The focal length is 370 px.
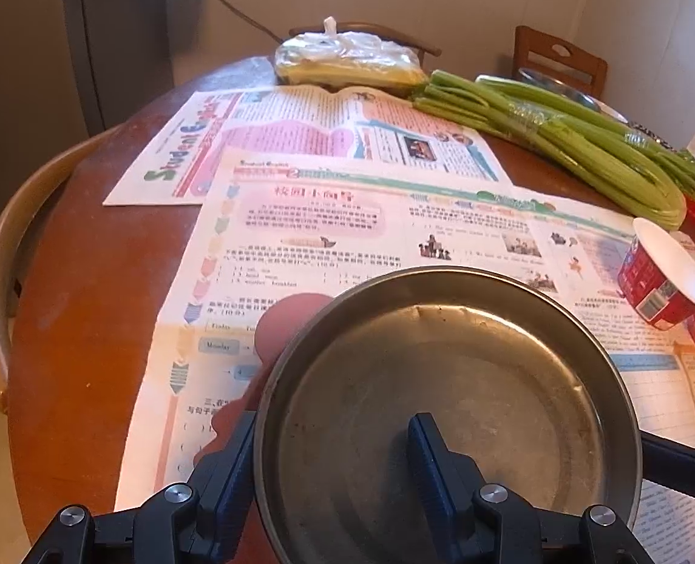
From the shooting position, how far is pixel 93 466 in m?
0.137

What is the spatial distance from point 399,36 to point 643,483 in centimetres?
132.3

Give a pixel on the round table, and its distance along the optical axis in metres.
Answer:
(64,285), 0.207 metres

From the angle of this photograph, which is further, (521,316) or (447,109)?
(447,109)

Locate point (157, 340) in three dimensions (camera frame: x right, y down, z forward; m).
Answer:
(-0.105, 0.030, 0.187)

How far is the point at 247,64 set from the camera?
0.543 metres

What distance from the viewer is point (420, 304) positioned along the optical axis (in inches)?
5.80

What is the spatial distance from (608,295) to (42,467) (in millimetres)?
411

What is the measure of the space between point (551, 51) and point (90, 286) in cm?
143.7

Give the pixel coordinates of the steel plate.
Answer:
(447,443)

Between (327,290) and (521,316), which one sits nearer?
(521,316)

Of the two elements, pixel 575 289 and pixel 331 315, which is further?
pixel 575 289

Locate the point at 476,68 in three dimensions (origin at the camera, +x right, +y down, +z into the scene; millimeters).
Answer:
(493, -845, 1227)

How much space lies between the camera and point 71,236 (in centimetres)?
23.9

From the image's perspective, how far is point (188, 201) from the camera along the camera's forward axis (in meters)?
0.273

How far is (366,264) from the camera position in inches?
9.73

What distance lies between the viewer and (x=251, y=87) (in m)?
0.453

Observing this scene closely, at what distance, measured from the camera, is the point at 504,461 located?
0.115m

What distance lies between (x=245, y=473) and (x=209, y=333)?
0.120 metres
